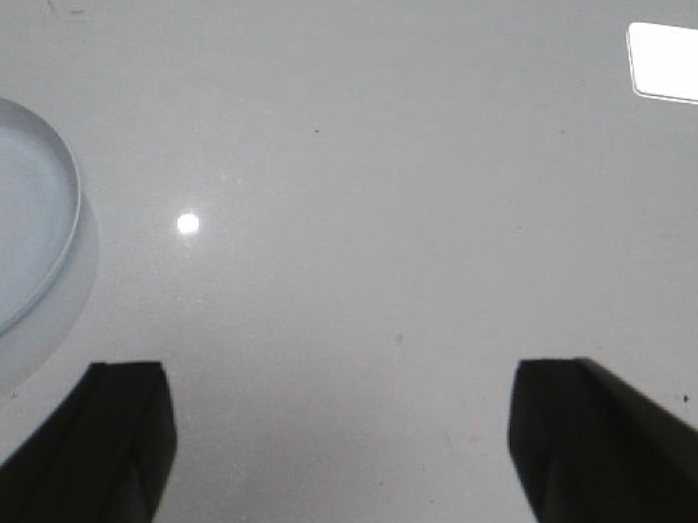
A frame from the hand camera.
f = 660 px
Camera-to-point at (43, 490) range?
0.080 m
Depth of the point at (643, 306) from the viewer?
0.382 m
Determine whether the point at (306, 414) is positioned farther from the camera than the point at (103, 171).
no
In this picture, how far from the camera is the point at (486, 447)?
0.337 m
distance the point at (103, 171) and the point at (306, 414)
0.194 m
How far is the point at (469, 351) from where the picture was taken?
0.360 m
